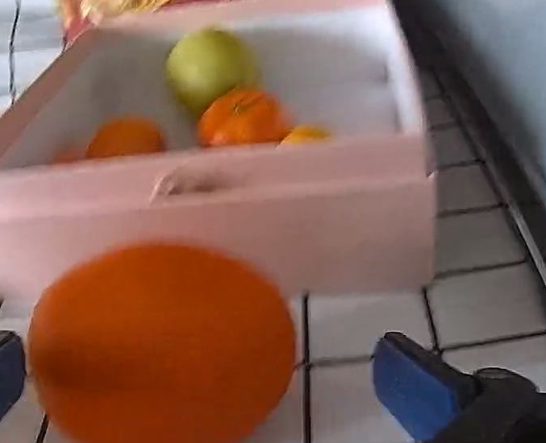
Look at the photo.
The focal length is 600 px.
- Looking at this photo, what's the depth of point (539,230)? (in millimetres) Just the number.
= 198
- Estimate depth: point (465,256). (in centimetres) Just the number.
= 24.3
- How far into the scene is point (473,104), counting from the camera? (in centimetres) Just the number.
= 27.4
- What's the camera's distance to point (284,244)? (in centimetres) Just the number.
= 22.3
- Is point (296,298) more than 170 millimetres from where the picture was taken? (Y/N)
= Y
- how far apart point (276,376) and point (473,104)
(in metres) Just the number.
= 0.176
